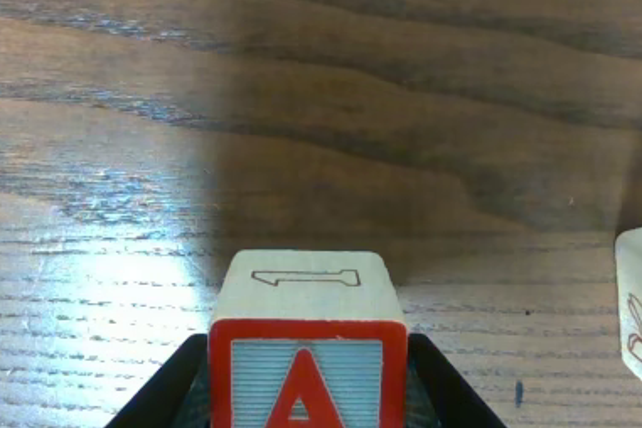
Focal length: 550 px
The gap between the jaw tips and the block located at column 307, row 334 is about 1.8 centimetres.
